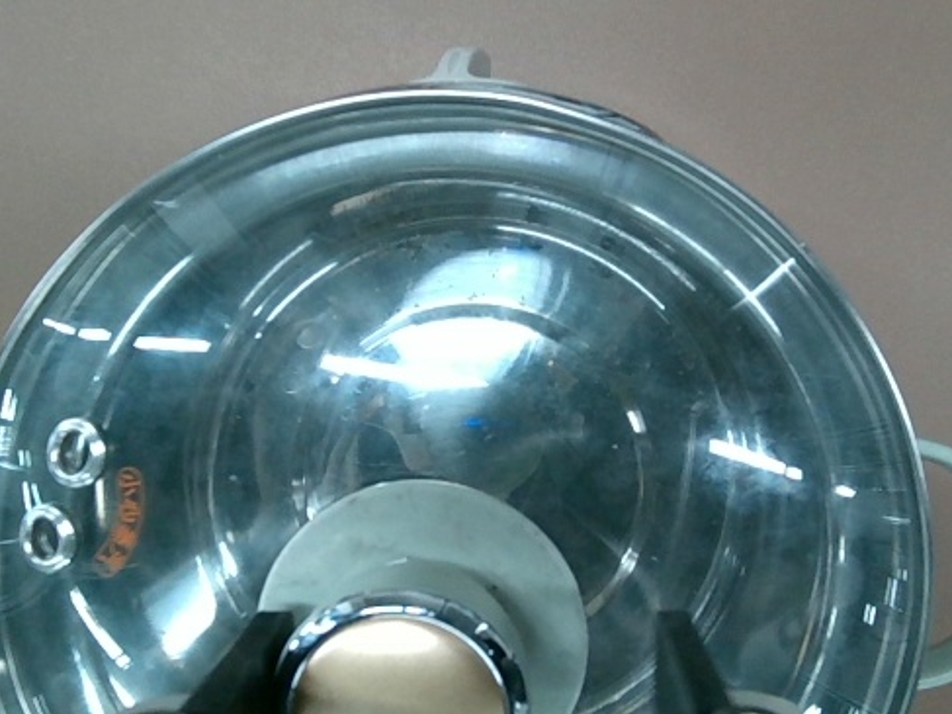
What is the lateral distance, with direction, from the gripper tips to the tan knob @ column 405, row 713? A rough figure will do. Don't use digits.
Left one centimetre
